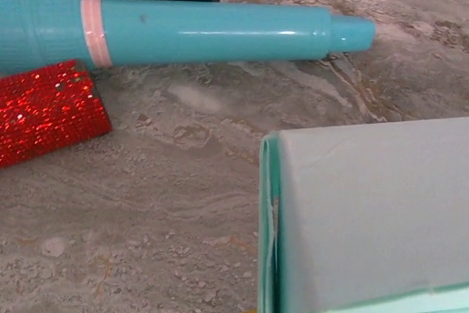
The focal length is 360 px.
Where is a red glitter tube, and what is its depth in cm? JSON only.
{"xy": [39, 111], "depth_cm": 16.5}
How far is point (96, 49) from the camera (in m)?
0.186
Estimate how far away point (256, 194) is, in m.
0.209
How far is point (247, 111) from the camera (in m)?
0.224
